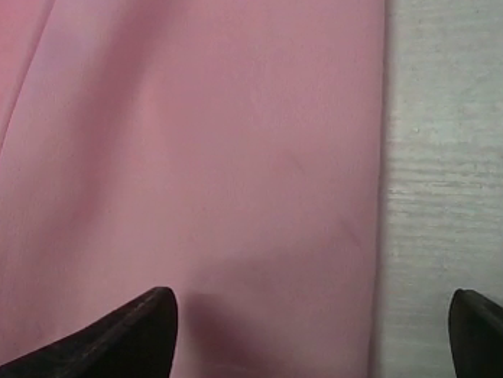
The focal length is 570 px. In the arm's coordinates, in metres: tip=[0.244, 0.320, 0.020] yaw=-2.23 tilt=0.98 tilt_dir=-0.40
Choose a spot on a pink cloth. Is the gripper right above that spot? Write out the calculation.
Pink cloth: pixel (125, 94)
Where the gripper would land: (318, 291)
Offset right in the image ≈ -0.067 m
Offset up in the image ≈ 0.062 m
Image right, in the arm's axes = (cos(yaw), sin(yaw)) = (cos(-2.23), sin(-2.23)) = (-0.612, -0.790)
Image up, in the arm's axes = (-sin(yaw), cos(yaw)) = (0.790, -0.612)
Move = offset right · image right + offset up · image up = -0.067 · (-0.612, -0.790) + 0.062 · (0.790, -0.612) = (0.090, 0.015) m
Target = tip + move = (0.244, 0.320) + (0.090, 0.015) = (0.334, 0.335) m
Distance to move = √(0.090² + 0.015²) = 0.091 m
Lined up (within 0.02 m)? 0.091 ≥ 0.02, so no
